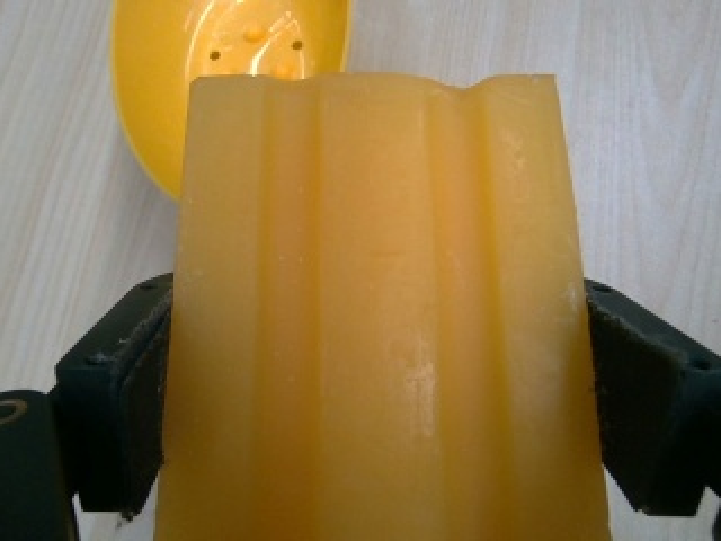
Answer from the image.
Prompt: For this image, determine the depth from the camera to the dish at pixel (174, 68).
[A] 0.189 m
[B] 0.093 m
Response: A

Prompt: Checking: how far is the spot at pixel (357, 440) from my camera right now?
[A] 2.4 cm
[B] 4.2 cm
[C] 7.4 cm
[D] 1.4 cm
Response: C

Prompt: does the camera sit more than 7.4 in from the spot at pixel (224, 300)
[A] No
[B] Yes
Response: A

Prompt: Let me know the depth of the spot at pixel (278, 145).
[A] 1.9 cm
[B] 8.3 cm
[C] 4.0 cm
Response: B

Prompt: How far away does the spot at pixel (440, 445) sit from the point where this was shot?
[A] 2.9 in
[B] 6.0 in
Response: A

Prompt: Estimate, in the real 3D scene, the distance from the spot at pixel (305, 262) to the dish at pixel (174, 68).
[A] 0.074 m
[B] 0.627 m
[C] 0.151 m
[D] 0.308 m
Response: C

